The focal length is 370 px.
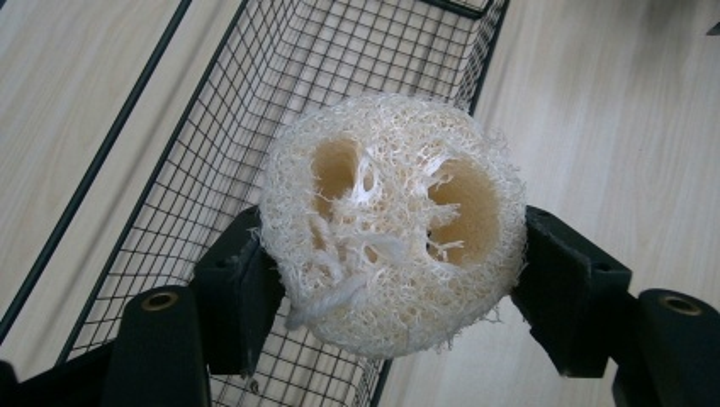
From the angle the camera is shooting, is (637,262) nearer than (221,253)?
No

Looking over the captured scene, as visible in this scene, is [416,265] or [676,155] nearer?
[416,265]

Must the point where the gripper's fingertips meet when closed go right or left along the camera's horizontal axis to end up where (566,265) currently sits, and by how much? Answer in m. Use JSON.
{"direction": "right", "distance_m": 0.031}

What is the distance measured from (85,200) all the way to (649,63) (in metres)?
0.459

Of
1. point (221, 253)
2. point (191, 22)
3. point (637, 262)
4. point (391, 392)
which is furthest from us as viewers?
point (191, 22)

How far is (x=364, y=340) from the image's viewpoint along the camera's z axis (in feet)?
0.249

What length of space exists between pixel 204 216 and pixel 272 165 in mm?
202

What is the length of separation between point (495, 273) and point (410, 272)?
0.064 feet

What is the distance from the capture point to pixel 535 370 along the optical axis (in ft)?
0.833

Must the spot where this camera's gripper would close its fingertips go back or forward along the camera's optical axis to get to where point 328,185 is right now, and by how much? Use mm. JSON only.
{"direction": "back", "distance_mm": 28}

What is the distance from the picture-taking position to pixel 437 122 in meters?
0.084

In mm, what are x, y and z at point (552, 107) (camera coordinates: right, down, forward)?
(155, -78, 296)

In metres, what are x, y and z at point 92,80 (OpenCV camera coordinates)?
(-0.205, -0.095, 0.280)

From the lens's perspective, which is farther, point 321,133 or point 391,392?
point 391,392

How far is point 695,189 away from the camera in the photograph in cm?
28.8

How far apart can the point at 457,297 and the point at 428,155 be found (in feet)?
0.104

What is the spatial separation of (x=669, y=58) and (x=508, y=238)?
1.146ft

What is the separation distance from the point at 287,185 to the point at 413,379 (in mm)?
214

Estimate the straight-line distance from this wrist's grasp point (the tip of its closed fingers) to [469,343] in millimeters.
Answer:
181

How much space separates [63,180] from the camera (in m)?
0.264

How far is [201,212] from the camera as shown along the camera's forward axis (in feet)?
0.864

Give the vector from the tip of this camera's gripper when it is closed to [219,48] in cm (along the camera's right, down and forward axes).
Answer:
(-9.0, -9.7, 9.8)

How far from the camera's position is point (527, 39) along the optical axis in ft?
1.009

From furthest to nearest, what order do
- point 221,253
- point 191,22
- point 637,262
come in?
1. point 191,22
2. point 637,262
3. point 221,253

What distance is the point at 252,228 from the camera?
0.276 ft

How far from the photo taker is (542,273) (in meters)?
0.081

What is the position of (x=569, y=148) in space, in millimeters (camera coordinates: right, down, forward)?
(165, -44, 290)
